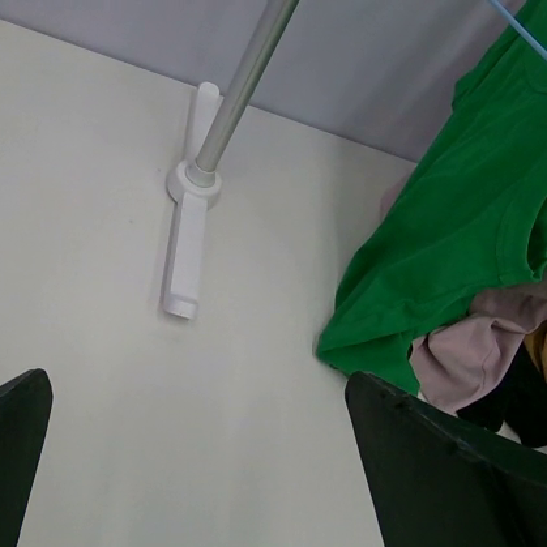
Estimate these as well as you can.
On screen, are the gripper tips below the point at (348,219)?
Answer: Yes.
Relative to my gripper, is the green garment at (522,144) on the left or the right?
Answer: Looks like right.
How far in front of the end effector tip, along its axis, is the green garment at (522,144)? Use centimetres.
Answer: Close to 29.8 centimetres.
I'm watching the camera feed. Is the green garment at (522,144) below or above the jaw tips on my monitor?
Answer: The green garment at (522,144) appears above the jaw tips in the picture.
